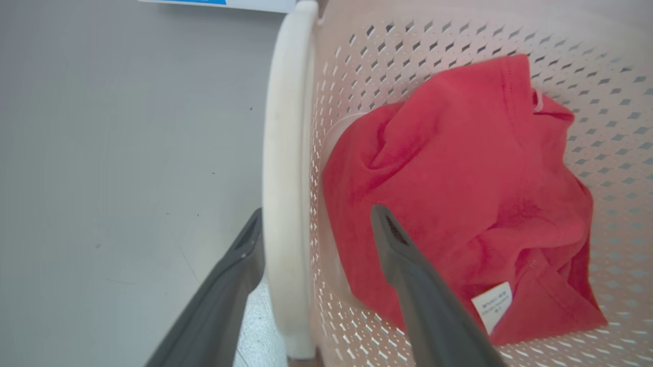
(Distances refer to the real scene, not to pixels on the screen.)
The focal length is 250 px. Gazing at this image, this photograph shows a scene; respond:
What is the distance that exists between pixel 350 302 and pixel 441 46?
0.198 meters

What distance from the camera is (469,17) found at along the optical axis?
157 millimetres

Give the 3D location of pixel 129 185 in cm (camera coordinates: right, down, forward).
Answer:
(-19.8, -1.0, 24.7)

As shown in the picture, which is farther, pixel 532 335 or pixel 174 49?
pixel 174 49

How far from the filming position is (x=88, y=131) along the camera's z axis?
9.75 inches

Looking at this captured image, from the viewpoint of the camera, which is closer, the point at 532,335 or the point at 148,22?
the point at 532,335

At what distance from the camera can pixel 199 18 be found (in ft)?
0.872

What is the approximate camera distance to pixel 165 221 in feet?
0.809

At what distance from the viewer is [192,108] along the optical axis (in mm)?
261

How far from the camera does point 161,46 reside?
0.857ft

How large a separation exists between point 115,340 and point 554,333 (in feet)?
1.195

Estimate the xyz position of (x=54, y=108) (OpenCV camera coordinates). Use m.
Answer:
(-0.276, -0.088, 0.240)

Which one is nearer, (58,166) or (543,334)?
(543,334)

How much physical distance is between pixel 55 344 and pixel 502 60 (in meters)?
0.436

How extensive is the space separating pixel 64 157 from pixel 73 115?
45 mm

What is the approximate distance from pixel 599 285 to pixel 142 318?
40.8cm

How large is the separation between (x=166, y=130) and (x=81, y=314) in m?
0.192

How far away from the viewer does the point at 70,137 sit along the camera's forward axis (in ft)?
0.793

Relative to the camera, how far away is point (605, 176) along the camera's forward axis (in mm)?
198

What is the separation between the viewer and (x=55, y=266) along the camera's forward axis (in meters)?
0.219

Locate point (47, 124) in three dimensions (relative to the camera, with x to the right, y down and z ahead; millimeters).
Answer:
(-284, -72, 240)
